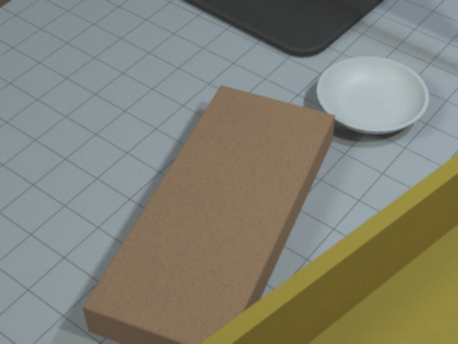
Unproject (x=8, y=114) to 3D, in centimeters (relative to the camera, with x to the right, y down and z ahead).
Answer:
(-18.8, -4.9, 70.8)

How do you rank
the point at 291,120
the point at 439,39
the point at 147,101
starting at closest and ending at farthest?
1. the point at 291,120
2. the point at 147,101
3. the point at 439,39

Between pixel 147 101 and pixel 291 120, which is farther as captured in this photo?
pixel 147 101

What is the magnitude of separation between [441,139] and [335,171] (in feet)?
0.317

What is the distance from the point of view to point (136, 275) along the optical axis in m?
0.555

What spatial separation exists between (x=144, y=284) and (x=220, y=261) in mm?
53

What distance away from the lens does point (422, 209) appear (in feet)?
1.803

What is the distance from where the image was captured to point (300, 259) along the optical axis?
0.601 meters

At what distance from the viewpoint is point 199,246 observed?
57.1cm

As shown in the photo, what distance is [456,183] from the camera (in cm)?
56.4

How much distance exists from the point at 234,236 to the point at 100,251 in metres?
0.104

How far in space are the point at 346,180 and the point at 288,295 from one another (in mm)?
184

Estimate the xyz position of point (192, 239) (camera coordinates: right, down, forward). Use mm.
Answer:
(-25, 47, 575)

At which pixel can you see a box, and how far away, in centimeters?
(212,223), 58.5 centimeters

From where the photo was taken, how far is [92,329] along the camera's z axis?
55.6cm

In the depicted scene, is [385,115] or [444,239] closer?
[444,239]

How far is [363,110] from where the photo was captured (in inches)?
27.54

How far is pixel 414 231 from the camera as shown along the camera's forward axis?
56.4cm
